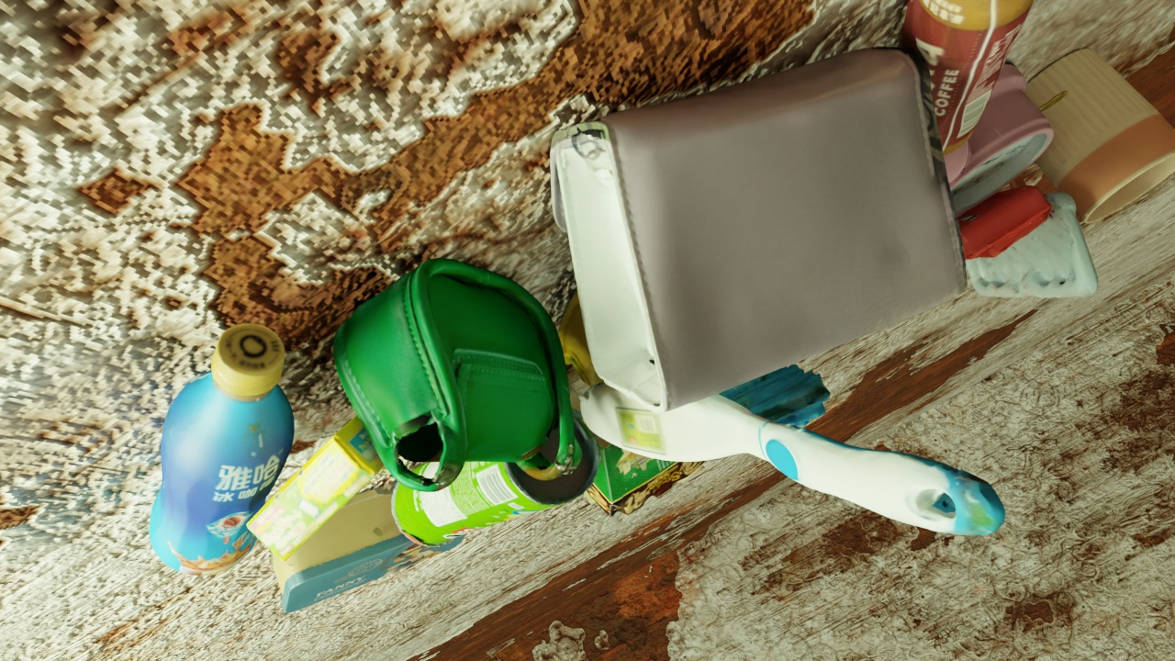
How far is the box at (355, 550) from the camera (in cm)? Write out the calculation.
Edges: (283, 608), (462, 537)
Real size parallel to the image plane ~ 16.9 cm
Size in pixels = sqrt((462 - 283)**2 + (608 - 537)**2) = 193 px
Focal length ~ 840 px
Depth = focal length * real size / size in pixels = 840 * 16.9 / 193 = 73.6 cm
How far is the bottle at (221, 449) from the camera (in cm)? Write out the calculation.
Edges: (267, 327), (175, 570)
Real size parallel to the image plane ~ 14.2 cm
Size in pixels = sqrt((267 - 175)**2 + (570 - 327)**2) = 260 px
Depth = focal length * real size / size in pixels = 840 * 14.2 / 260 = 45.9 cm
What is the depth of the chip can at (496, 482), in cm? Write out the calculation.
Edges: (397, 526), (598, 449)
Real size parallel to the image plane ~ 16.0 cm
Size in pixels = sqrt((598 - 397)**2 + (526 - 449)**2) = 215 px
Depth = focal length * real size / size in pixels = 840 * 16.0 / 215 = 62.5 cm
